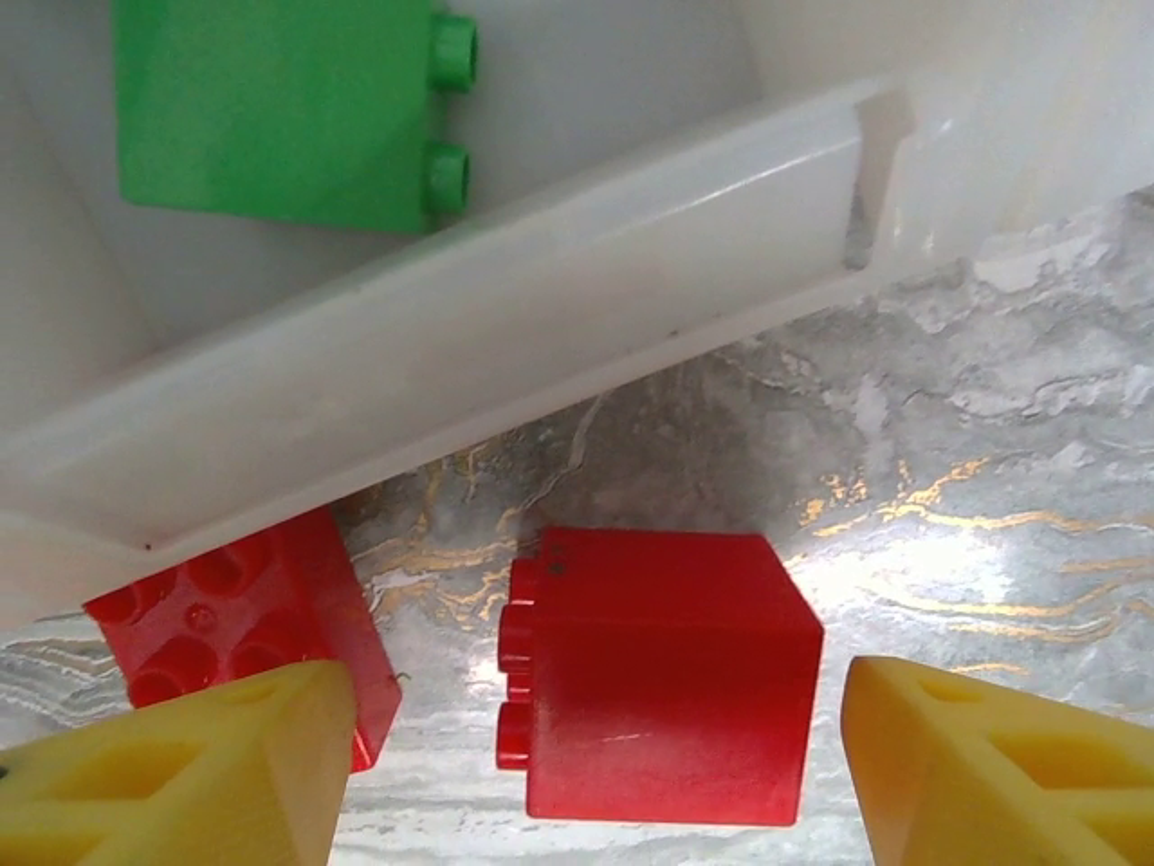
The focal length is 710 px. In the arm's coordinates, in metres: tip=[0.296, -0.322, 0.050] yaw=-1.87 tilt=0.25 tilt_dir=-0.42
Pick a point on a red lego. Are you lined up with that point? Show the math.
Red lego: at (657, 677)
Spot straight below the gripper: (595, 695)
Offset right in the picture ≈ 0.008 m
Offset up in the picture ≈ 0.001 m
Picture right, in the arm's axes = (cos(yaw), sin(yaw)) = (cos(-1.87), sin(-1.87)) = (-0.295, -0.956)
Picture up, in the arm's axes = (-sin(yaw), cos(yaw)) = (0.956, -0.295)
Move = offset right × picture right + offset up × picture up = 0.008 × (-0.295, -0.956) + 0.001 × (0.956, -0.295) = (-0.001, -0.008) m
Target = tip + move = (0.296, -0.322) + (-0.001, -0.008) = (0.295, -0.330) m
Length of the move = √((-0.001)² + (-0.008)²) = 0.008 m
Lined up (within 0.02 m)? 0.008 < 0.02, so yes
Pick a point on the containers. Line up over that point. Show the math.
Containers: at (540, 345)
Spot straight below the gripper: (595, 695)
Offset right in the picture ≈ -0.006 m
Offset up in the picture ≈ 0.047 m
Picture right, in the arm's axes = (cos(yaw), sin(yaw)) = (cos(-1.87), sin(-1.87)) = (-0.295, -0.956)
Picture up, in the arm's axes = (-sin(yaw), cos(yaw)) = (0.956, -0.295)
Move = offset right × picture right + offset up × picture up = -0.006 × (-0.295, -0.956) + 0.047 × (0.956, -0.295) = (0.047, -0.008) m
Target = tip + move = (0.296, -0.322) + (0.047, -0.008) = (0.343, -0.330) m
Length of the move = √(0.047² + (-0.008)²) = 0.048 m
Already lined up (within 0.02 m)? 0.048 ≥ 0.02, so no
